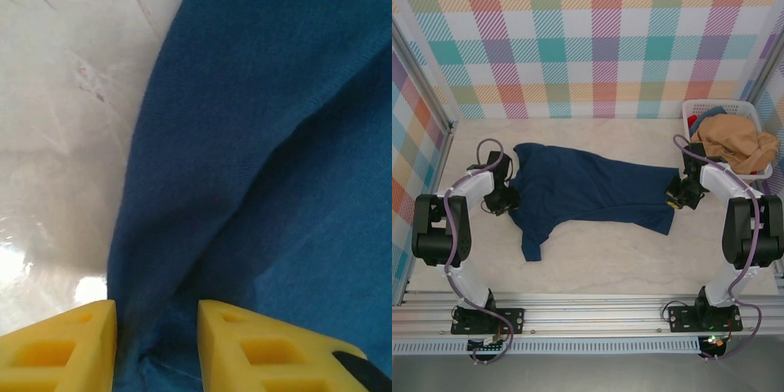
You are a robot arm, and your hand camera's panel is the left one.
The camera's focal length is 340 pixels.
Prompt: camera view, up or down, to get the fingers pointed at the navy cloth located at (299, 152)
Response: Up.

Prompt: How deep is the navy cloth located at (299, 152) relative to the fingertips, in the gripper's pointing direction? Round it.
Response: ~0.02 m.

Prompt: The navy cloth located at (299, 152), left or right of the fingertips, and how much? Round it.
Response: Right 0.04 m.

